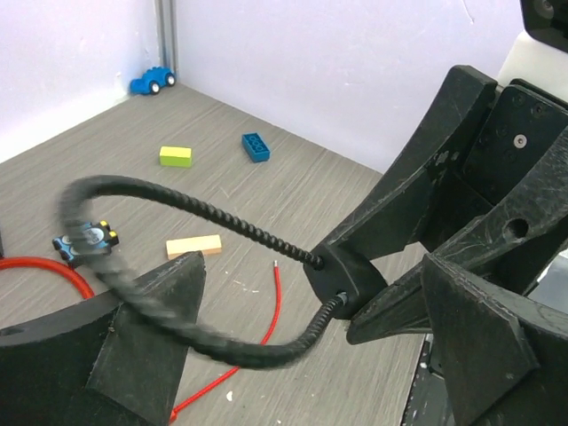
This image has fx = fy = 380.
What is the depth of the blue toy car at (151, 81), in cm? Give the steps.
True span ≈ 9.6 cm
Edge pixels: (133, 92), (171, 71)
Span in pixels = √((171 - 133)² + (92 - 71)²) = 43 px
Distance from the camera = focal length · true span / span in pixels = 380 · 9.6 / 43 = 84.8 cm
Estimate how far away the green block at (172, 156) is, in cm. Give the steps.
True span ≈ 5.2 cm
Edge pixels: (159, 156), (190, 157)
Span in pixels = √((190 - 159)² + (157 - 156)²) = 31 px
Distance from the camera = focal length · true span / span in pixels = 380 · 5.2 / 31 = 63.7 cm
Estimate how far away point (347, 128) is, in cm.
79.5
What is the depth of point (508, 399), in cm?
8.3
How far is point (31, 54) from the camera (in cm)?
60.7
